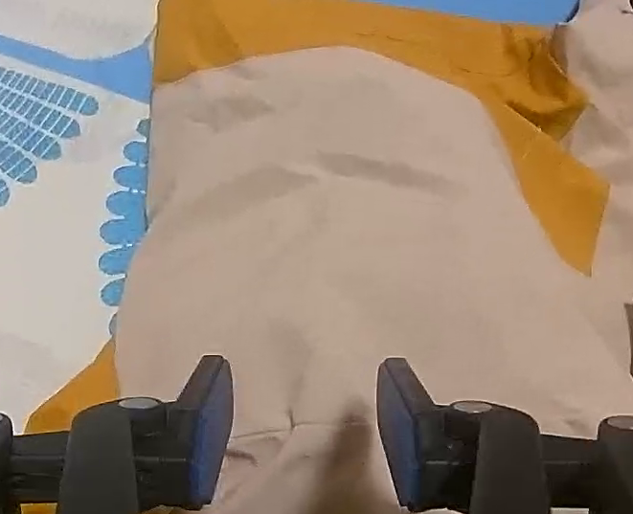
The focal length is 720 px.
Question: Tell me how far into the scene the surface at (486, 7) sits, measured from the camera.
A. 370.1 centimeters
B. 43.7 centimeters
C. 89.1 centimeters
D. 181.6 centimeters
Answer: B. 43.7 centimeters

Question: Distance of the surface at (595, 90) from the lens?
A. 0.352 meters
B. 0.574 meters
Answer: A. 0.352 meters

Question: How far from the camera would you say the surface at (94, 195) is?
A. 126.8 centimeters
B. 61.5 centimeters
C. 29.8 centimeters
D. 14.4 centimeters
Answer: C. 29.8 centimeters

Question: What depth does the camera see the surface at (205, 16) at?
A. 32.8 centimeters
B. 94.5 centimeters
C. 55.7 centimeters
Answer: A. 32.8 centimeters

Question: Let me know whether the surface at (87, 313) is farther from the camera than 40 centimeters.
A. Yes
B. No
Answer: B. No

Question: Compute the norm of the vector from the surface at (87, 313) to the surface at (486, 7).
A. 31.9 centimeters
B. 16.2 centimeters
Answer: A. 31.9 centimeters

